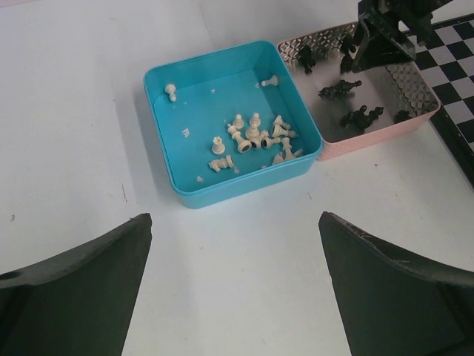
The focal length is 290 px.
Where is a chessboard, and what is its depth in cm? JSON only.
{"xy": [445, 62], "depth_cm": 43.6}
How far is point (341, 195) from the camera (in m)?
0.377
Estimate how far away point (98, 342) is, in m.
0.092
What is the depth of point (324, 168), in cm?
38.9
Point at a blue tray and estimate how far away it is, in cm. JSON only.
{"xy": [218, 88], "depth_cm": 42.7}
